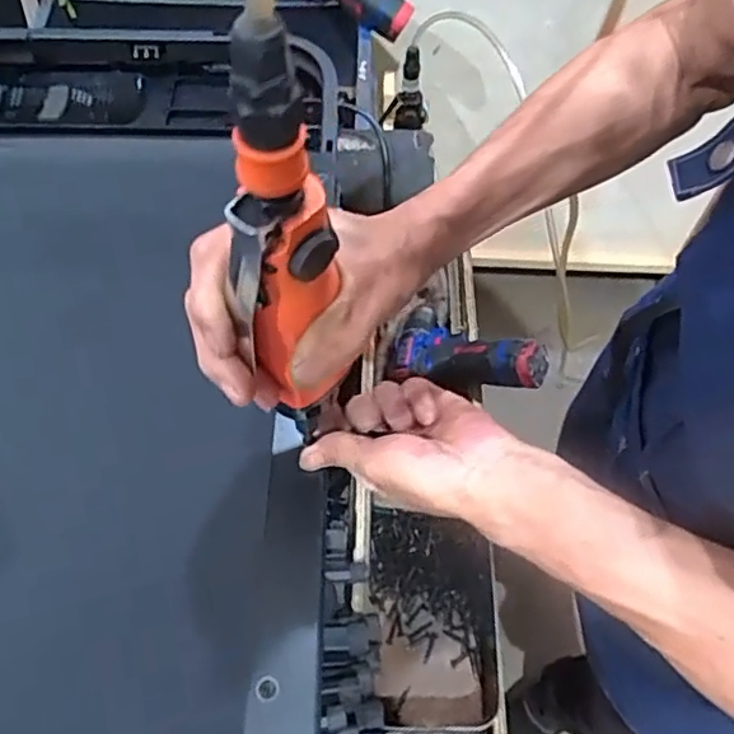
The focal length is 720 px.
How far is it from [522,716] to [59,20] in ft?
4.20

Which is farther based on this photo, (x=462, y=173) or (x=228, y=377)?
(x=462, y=173)

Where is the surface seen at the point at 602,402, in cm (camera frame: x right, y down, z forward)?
(18.8, 2.8, 57.6)

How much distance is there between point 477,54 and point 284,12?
1.104 feet

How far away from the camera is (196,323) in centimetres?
31.5

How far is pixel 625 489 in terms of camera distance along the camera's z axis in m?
0.51

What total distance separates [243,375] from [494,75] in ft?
3.40

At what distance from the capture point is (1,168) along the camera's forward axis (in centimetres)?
61.6

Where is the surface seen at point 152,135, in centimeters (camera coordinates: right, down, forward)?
(-21.5, -23.2, 70.6)

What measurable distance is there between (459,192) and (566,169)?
0.07m

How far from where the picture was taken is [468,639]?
2.529 ft

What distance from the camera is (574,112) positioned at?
41.1 centimetres

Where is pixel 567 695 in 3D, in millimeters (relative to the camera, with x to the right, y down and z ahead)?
(297, 483, 1096)

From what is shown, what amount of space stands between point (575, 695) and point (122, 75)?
1.03 meters

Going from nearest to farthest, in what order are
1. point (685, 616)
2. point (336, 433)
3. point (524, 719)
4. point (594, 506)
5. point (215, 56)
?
1. point (685, 616)
2. point (594, 506)
3. point (336, 433)
4. point (215, 56)
5. point (524, 719)

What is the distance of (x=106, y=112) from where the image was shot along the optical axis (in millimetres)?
720

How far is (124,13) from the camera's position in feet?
3.34

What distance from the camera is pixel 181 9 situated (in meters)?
1.03

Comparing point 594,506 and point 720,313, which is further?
point 594,506

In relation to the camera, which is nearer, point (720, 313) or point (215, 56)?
point (720, 313)

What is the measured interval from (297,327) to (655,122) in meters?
0.26

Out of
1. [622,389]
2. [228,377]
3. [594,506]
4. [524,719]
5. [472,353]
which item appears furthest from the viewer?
[524,719]

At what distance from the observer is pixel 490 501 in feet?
1.36
